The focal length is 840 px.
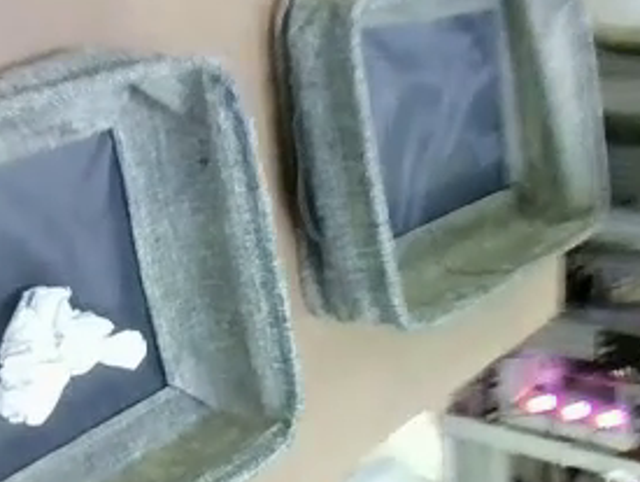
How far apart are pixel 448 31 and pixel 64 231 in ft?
1.18

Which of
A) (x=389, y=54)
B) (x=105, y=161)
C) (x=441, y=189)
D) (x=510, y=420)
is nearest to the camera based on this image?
(x=105, y=161)

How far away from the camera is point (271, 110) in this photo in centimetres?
53.6

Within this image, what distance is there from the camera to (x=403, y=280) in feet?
2.02

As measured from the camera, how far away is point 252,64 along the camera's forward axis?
52.1cm

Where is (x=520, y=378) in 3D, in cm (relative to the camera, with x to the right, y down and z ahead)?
(61.8, 41.6, 252.9)

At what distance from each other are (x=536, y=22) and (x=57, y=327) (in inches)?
18.42

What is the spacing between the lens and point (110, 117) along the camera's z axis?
43.6 centimetres

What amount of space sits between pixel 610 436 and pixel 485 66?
6.178 feet

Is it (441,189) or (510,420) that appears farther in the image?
(510,420)

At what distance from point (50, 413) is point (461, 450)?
7.138ft

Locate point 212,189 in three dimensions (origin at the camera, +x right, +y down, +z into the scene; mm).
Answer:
(-57, -28, 451)

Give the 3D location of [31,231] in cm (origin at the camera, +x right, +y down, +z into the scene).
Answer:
(-14.7, -0.7, 41.6)

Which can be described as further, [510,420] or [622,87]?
[510,420]

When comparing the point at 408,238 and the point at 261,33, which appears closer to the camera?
the point at 261,33

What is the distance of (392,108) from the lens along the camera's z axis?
61.2cm

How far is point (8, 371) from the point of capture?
15.31 inches

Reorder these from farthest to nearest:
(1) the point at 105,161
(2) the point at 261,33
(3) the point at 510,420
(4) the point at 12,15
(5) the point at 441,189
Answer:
(3) the point at 510,420, (5) the point at 441,189, (2) the point at 261,33, (1) the point at 105,161, (4) the point at 12,15

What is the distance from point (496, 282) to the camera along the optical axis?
594 millimetres

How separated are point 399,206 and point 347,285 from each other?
0.11 m

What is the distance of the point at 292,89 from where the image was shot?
522 millimetres

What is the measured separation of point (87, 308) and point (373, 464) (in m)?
0.50

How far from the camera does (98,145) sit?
1.442ft
